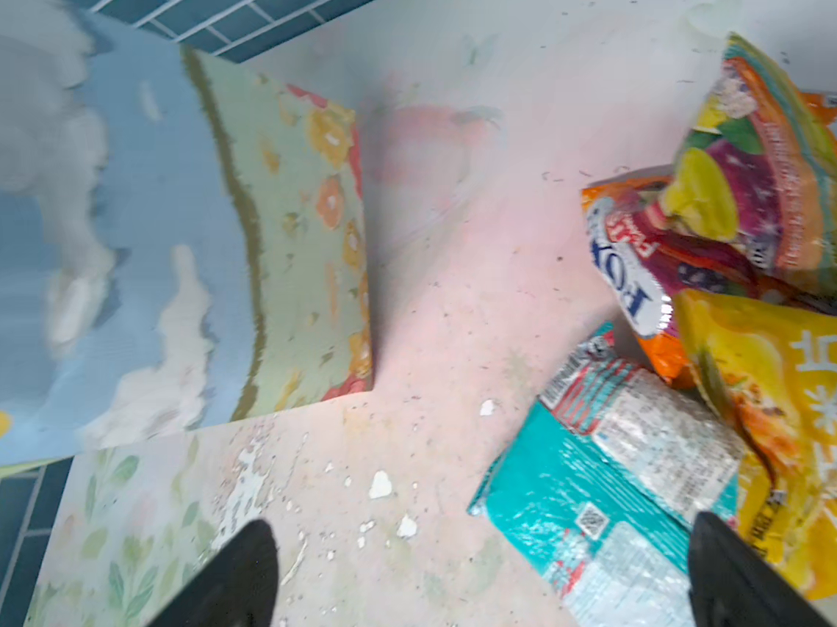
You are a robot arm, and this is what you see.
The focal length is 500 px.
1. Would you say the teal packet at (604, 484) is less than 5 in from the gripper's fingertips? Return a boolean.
false
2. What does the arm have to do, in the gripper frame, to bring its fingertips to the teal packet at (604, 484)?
right: 2.6 in, down: 4.6 in, forward: 4.3 in
